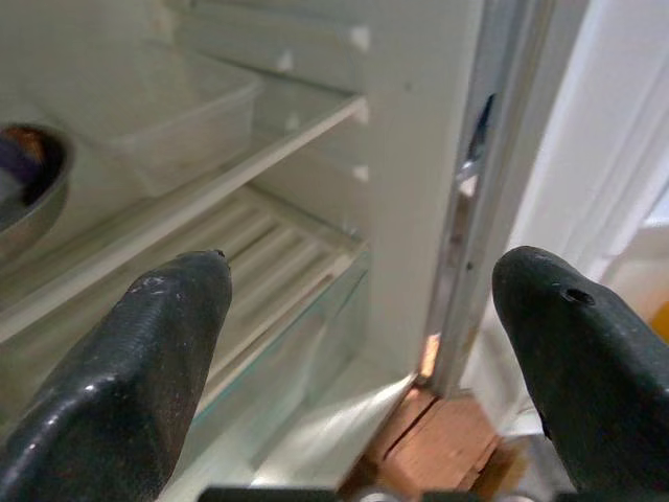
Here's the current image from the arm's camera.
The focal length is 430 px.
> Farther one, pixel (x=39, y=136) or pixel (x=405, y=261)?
Pixel (x=405, y=261)
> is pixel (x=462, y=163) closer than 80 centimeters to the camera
Yes
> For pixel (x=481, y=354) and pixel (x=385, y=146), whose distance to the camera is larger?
Pixel (x=481, y=354)
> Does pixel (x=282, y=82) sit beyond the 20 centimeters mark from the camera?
Yes
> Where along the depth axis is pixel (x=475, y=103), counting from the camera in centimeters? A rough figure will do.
About 31 centimeters
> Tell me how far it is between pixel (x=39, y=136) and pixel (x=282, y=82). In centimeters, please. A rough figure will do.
About 21 centimeters
